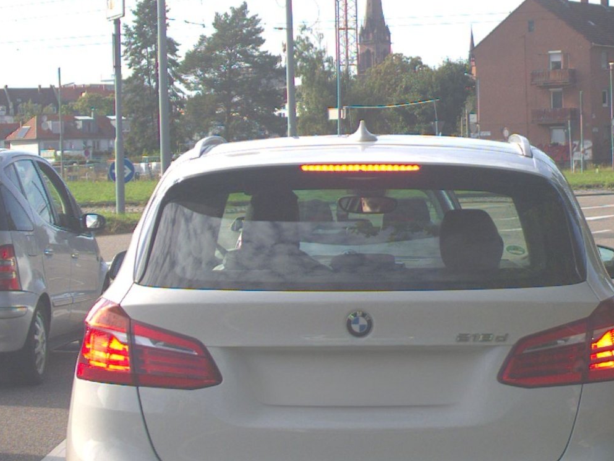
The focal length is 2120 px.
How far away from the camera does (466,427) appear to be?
5.86m

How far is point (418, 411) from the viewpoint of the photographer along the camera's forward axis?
19.2ft

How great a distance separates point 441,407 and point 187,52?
65545mm

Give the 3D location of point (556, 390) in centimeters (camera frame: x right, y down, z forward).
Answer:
(70, 44, 591)

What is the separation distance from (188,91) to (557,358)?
215 feet

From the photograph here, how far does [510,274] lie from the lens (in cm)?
593

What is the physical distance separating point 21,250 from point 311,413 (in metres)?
7.89

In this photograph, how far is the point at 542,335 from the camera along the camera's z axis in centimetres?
586

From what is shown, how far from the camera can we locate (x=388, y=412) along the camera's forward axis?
5.87 metres

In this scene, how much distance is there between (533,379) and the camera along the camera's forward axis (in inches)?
231

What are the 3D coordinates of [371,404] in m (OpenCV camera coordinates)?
(0.18, 0.48, 5.88)

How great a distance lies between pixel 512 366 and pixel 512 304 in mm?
176

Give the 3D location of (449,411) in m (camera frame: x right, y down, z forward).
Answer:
(0.39, 0.50, 5.86)

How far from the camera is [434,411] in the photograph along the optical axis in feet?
19.2

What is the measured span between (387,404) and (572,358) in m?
0.53

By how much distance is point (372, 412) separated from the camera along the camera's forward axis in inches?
231

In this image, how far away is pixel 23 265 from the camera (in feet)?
44.3

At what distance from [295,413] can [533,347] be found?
683 millimetres
